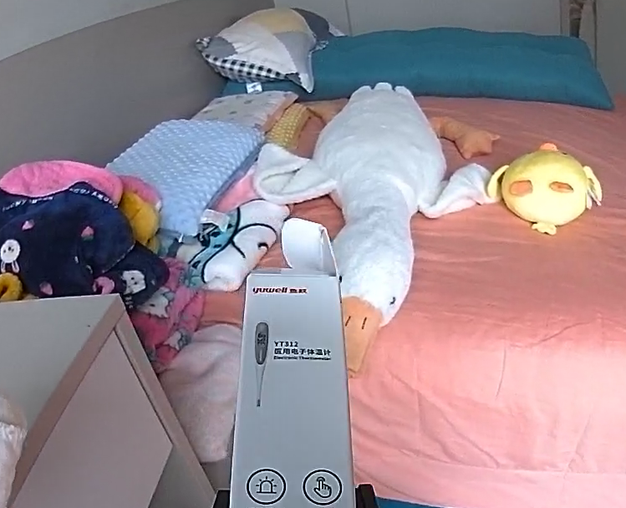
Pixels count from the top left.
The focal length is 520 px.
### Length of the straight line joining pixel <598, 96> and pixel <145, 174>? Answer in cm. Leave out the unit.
153.5

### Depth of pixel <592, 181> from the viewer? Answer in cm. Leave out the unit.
92.6

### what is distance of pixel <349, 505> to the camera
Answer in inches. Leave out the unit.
3.8

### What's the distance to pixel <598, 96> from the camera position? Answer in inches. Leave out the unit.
62.4

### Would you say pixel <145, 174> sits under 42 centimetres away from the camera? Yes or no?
no

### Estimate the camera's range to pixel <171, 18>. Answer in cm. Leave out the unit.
152.2

